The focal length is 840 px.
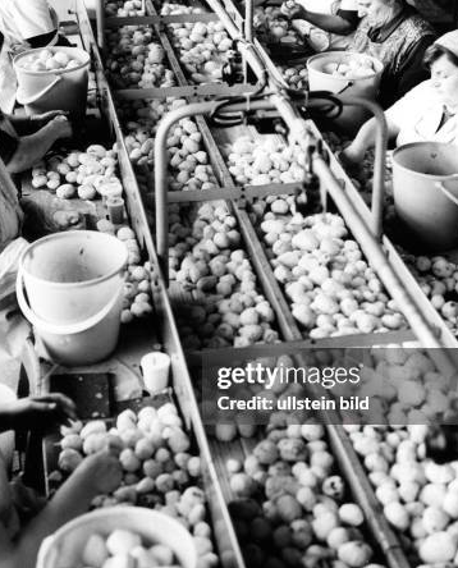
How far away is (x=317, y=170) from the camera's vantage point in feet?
6.73

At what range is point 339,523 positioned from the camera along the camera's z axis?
2059mm

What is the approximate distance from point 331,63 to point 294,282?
1.68 m

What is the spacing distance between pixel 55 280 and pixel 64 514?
110 cm

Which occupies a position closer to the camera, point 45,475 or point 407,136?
point 45,475

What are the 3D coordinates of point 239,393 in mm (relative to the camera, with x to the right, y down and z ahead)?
(31, 317, 2439)

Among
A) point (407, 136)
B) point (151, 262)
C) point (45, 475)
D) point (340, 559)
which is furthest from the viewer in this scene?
point (407, 136)

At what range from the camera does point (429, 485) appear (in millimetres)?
2131

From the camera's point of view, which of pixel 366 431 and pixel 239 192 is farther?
pixel 239 192

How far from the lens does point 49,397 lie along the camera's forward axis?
2.28 meters

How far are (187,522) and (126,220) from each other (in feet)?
5.29

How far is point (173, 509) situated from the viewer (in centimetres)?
213

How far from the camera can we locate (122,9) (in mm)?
5473

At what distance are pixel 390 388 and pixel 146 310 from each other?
0.87 metres

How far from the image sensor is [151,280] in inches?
113

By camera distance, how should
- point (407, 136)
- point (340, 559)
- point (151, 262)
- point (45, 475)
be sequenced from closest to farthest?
point (340, 559), point (45, 475), point (151, 262), point (407, 136)

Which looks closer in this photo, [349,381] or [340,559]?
[340,559]

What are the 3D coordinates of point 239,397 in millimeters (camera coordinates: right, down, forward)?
(31, 326, 2424)

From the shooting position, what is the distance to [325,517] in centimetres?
204

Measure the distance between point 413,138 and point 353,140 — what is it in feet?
1.04

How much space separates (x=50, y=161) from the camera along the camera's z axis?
3.86m

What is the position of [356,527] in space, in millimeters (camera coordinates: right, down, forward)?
(311, 596, 2081)

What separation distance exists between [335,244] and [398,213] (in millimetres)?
273
